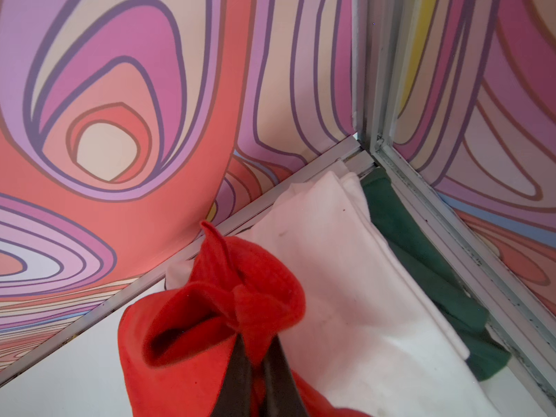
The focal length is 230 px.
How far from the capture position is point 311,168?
350 millimetres

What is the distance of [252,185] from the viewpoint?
1.092 ft

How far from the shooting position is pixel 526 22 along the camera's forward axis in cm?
13.8

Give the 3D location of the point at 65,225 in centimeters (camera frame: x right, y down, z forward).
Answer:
(-23.9, 1.8, 23.9)

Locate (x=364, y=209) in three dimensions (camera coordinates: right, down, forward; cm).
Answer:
(8.1, 0.1, 23.5)

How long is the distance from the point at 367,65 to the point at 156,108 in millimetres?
202

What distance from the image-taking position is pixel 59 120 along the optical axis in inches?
6.49

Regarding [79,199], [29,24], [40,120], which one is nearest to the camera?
[29,24]

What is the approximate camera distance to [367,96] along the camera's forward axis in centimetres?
26.9

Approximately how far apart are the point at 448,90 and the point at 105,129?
287 millimetres

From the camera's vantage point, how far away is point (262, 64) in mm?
207

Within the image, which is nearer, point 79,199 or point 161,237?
point 79,199

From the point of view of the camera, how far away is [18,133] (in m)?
0.158

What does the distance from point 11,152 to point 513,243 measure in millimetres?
443

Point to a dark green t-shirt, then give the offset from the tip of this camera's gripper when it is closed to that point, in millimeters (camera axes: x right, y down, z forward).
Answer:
(411,253), offset (144, -8, 157)

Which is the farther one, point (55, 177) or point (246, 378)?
point (55, 177)

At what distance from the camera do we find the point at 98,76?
157 millimetres
